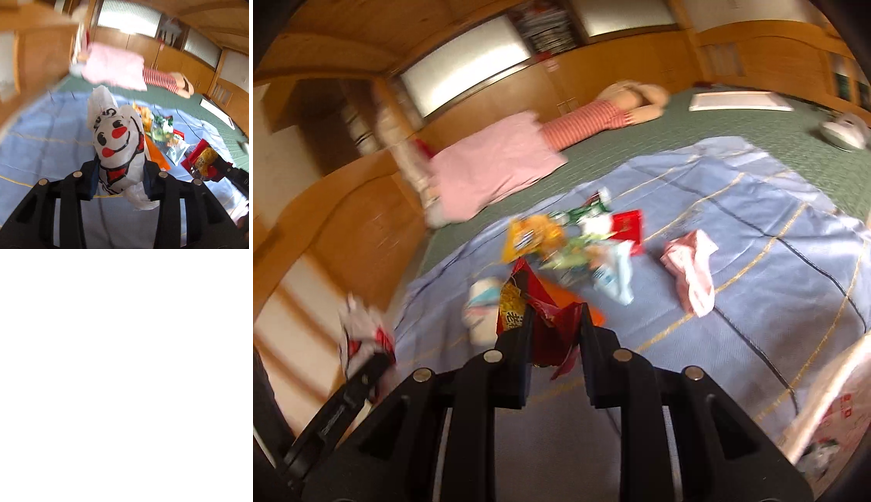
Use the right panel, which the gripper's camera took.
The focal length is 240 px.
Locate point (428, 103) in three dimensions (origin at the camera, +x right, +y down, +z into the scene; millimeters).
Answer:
(-807, -912, 1098)

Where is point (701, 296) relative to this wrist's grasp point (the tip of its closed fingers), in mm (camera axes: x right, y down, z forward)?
(151, 12, 89)

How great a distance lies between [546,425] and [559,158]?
83.7 centimetres

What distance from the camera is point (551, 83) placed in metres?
1.12

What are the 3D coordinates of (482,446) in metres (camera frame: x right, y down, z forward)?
(-0.019, 0.049, 0.042)

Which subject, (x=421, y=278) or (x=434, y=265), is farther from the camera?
(x=434, y=265)

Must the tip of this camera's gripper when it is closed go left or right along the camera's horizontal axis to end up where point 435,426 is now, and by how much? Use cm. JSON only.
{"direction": "left", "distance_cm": 4.0}

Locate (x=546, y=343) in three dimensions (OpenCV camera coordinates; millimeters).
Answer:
(-6, 47, 115)

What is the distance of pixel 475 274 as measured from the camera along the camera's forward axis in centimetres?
52.0

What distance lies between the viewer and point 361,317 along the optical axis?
0.590ft

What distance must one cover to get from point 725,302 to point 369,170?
3.525 ft

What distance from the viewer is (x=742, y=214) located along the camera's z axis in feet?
1.02

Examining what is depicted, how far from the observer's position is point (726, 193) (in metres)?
0.36

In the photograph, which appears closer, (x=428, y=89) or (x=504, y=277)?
(x=504, y=277)

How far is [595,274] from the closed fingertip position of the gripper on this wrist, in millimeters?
217

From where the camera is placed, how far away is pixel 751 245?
26.4 cm

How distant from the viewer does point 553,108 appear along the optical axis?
1210 millimetres

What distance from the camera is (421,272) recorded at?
2.321 ft

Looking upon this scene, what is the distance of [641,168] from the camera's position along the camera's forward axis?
22.18 inches

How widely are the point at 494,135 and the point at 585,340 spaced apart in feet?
3.37

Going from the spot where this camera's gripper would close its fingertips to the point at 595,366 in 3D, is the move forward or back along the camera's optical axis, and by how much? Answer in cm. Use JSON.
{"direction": "back", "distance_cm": 5.3}

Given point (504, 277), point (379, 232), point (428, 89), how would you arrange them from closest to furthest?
point (504, 277)
point (379, 232)
point (428, 89)

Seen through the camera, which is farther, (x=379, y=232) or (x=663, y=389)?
(x=379, y=232)

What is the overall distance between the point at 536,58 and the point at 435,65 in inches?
24.56

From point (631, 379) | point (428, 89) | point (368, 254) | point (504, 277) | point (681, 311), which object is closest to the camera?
point (631, 379)

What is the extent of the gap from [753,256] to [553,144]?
35.25 inches

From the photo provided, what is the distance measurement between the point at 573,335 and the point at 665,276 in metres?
0.24
